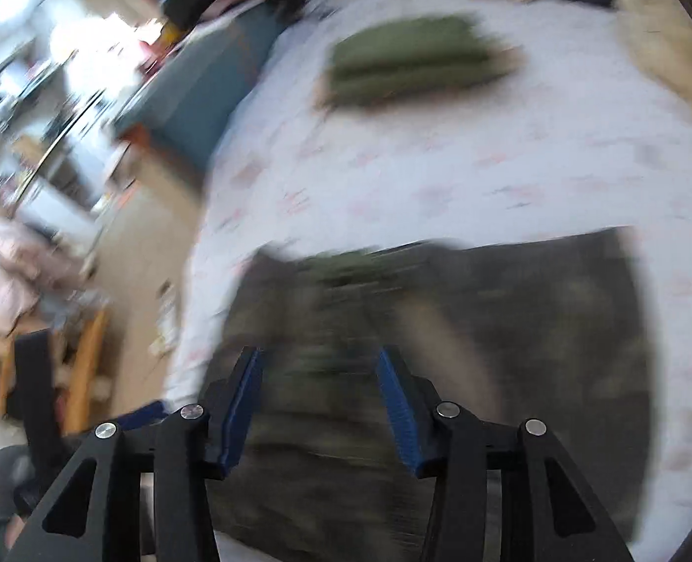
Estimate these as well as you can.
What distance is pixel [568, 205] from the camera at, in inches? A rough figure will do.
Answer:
10
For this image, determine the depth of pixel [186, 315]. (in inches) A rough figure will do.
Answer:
14
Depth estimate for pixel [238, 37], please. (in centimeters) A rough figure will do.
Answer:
59
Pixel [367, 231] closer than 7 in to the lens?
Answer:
no
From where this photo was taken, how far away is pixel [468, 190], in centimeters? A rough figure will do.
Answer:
30
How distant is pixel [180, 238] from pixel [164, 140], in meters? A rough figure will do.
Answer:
1.05
